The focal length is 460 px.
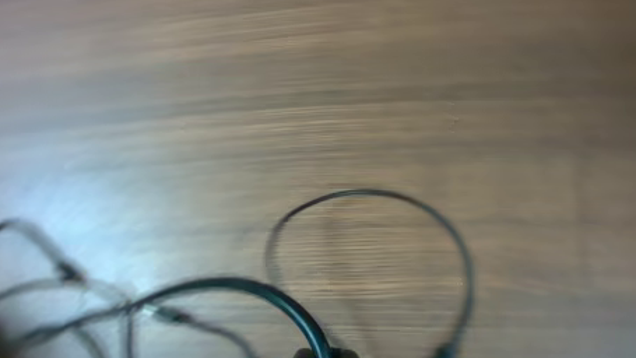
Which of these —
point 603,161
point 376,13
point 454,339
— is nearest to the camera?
point 454,339

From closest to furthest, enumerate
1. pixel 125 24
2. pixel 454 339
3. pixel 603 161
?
pixel 454 339 → pixel 603 161 → pixel 125 24

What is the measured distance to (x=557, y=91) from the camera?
0.35 m

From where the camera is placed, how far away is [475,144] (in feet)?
1.13

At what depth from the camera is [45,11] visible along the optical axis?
43.3 centimetres

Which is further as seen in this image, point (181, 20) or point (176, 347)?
point (181, 20)

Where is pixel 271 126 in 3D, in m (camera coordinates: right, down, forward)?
(-0.037, -0.042, 0.370)

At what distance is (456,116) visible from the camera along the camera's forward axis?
0.35 m

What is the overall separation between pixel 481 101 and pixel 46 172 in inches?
14.20

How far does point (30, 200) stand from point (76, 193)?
0.04 metres

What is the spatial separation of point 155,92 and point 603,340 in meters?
0.39

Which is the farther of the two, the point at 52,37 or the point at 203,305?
the point at 52,37

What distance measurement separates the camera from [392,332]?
0.31 metres

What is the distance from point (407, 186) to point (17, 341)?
1.058ft

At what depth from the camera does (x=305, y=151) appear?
0.36 metres

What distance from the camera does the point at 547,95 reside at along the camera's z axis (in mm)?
349

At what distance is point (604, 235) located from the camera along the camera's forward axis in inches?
12.34

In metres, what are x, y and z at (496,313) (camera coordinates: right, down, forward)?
(0.125, 0.094, 0.308)

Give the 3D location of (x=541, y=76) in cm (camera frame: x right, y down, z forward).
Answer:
(17.5, -8.0, 35.4)

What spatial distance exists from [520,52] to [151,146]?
0.31 m

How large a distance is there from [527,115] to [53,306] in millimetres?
395

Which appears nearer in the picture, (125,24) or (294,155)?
(294,155)

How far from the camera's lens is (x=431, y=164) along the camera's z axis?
0.34 metres
